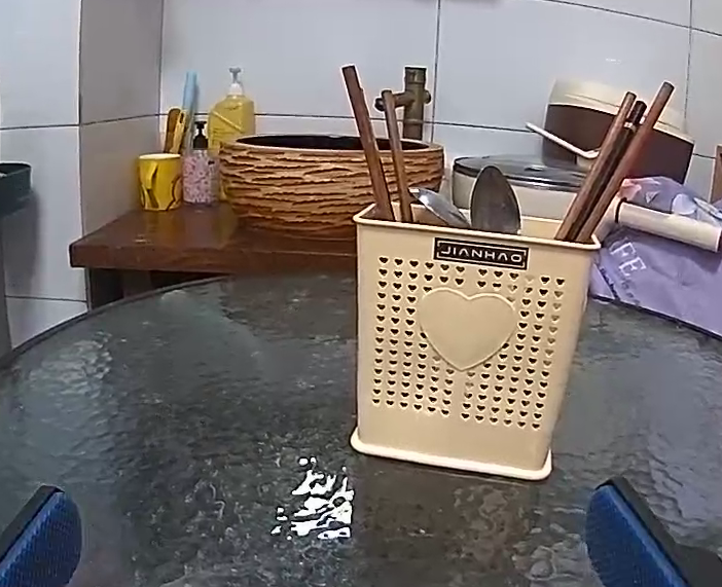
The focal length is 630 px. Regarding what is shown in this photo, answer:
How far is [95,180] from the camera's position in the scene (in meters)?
0.993

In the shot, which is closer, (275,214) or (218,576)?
(218,576)

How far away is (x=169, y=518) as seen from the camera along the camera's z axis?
327 millimetres

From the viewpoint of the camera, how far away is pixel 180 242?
0.934 m

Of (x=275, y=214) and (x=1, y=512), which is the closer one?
(x=1, y=512)

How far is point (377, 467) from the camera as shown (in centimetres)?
39.3

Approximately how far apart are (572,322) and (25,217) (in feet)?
3.051

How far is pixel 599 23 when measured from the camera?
4.025 feet

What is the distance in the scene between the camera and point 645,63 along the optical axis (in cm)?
124.9

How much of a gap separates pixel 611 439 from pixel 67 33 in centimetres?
93.9

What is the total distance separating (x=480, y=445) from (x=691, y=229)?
0.641m

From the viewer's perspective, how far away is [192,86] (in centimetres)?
124.1

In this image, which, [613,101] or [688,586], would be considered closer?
[688,586]

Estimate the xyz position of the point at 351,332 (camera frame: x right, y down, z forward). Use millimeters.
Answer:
(-10, 38, 619)

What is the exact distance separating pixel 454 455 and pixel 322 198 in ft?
1.946

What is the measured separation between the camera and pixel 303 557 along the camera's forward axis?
0.307m

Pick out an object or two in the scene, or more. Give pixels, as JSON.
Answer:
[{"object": "round glass table", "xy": [173, 438]}]

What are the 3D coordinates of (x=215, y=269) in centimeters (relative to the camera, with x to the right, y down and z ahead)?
(-21.4, -3.5, 91.4)
